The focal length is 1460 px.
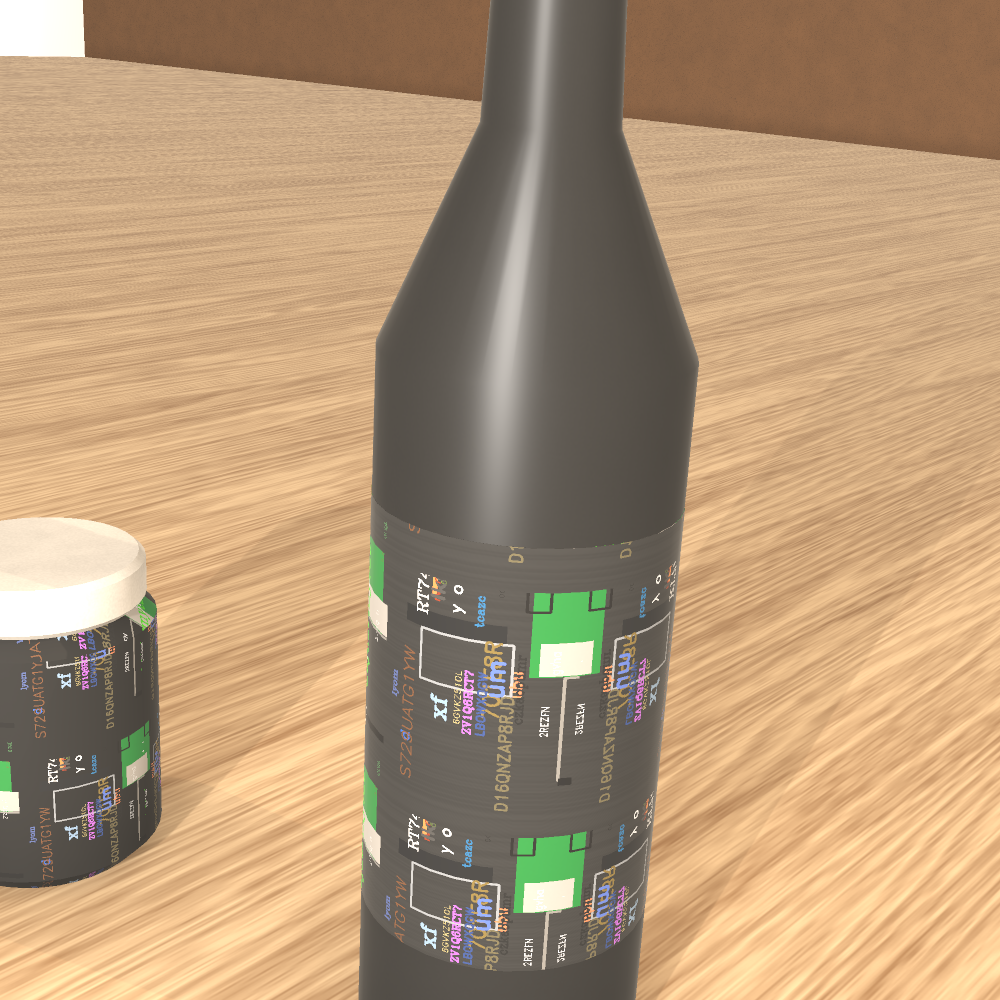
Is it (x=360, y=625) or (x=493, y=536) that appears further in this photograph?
(x=360, y=625)

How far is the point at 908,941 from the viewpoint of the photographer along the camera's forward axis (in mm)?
442

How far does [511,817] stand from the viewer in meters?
0.341

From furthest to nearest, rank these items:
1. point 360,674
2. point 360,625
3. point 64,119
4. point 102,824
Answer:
1. point 64,119
2. point 360,625
3. point 360,674
4. point 102,824

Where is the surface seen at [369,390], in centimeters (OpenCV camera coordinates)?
(-9.2, -7.7, 102.5)

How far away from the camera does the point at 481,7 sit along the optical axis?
3.976m

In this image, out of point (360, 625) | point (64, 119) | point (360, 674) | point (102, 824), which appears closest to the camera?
point (102, 824)

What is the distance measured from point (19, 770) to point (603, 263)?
236 mm

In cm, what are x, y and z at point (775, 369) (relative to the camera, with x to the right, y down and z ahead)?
(21.8, -10.3, 115.3)

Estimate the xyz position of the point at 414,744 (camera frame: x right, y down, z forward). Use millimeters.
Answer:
(-20, 58, 344)

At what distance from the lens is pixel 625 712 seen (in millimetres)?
342

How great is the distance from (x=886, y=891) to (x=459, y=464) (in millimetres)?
240

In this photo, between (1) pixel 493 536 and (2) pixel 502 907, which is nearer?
(1) pixel 493 536

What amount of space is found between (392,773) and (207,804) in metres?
0.164

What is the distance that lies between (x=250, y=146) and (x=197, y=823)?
223.0cm

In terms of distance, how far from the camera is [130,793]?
44.8 cm

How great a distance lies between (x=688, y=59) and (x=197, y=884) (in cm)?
340.1

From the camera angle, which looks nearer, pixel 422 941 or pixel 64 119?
pixel 422 941

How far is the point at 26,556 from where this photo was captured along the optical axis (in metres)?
0.437

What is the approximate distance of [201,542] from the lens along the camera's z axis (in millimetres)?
727

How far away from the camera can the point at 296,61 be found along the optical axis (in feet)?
14.758

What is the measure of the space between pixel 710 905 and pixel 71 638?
21.1 cm

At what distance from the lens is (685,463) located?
33.9 centimetres
